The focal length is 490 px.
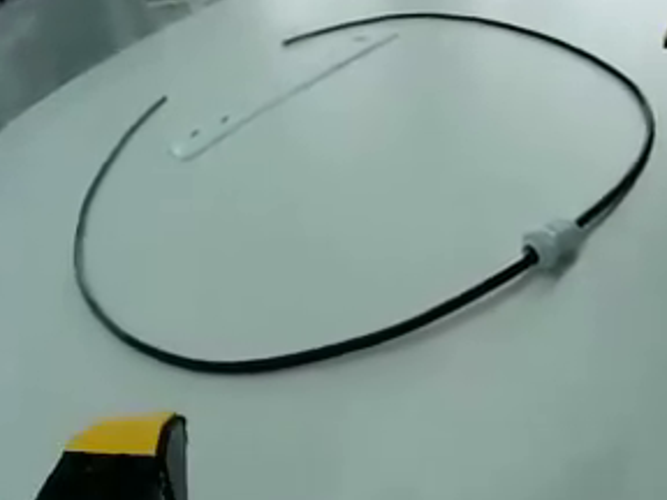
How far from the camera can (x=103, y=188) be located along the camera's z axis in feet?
1.470

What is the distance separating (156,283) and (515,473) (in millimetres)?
250

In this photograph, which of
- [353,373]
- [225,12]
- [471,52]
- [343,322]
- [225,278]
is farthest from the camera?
[225,12]

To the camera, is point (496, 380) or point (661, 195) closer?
point (496, 380)

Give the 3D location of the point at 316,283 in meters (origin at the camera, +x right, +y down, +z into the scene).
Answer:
(-0.010, 0.019, 0.281)

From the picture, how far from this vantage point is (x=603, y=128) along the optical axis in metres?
0.311

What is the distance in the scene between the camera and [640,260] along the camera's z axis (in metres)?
0.223

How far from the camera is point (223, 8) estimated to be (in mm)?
898

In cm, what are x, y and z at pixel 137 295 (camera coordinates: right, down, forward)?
(-13.6, 3.2, 31.8)

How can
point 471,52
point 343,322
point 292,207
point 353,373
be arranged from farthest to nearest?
point 471,52 > point 292,207 > point 343,322 > point 353,373

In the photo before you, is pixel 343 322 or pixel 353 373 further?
pixel 343 322

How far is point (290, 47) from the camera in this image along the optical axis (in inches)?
23.29

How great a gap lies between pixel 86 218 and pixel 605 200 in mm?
423

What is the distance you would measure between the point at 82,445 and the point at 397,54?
487 mm

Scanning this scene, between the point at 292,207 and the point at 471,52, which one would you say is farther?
the point at 471,52

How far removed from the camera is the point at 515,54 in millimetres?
432

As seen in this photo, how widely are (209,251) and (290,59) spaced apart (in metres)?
0.325

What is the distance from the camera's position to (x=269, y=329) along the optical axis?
0.875 feet

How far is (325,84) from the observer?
0.477m

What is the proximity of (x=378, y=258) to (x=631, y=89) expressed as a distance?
0.267 metres

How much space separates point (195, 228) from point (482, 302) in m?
0.216

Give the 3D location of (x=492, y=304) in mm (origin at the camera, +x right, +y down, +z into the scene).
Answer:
(78, 28, 236)

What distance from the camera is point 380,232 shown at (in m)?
0.297
